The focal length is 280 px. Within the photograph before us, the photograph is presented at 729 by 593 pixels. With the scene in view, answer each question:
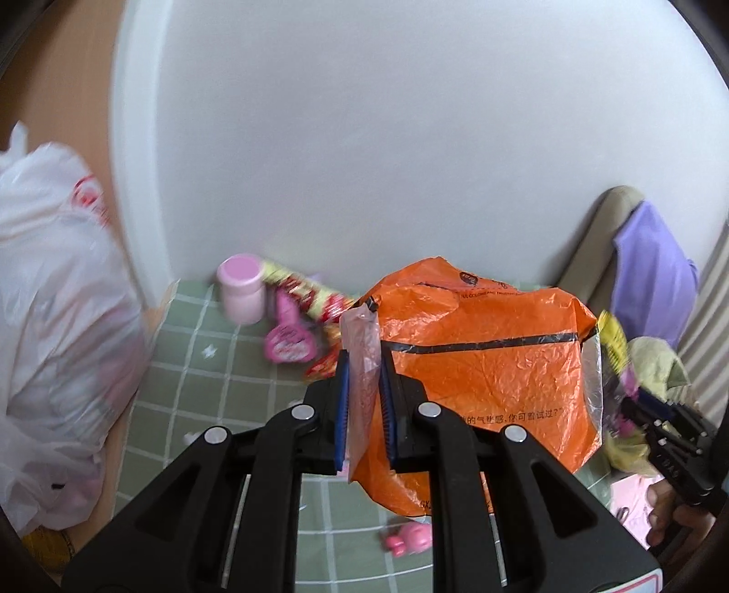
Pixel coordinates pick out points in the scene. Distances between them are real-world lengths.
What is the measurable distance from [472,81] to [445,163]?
0.354ft

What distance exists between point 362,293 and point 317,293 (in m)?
0.08

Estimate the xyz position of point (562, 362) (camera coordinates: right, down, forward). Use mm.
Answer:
(96, 33, 106)

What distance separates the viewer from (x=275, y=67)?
0.20 m

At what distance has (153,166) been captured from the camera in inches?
8.94

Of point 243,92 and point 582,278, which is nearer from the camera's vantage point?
point 243,92

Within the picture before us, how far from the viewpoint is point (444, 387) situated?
10.6 cm

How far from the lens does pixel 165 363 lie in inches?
9.78

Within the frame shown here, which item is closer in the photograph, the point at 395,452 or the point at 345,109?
the point at 395,452

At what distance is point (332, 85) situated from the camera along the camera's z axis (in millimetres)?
225

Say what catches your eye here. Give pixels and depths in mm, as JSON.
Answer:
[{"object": "orange bag", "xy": [483, 365], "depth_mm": 109}]

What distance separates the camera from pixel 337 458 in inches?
2.53

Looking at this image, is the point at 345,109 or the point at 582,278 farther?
the point at 582,278

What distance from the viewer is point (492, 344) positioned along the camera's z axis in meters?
0.11

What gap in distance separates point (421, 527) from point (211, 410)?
0.732 feet

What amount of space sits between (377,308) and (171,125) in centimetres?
30.9

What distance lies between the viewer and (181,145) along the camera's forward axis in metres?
0.23

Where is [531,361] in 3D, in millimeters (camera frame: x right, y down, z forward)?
(77, 31, 108)
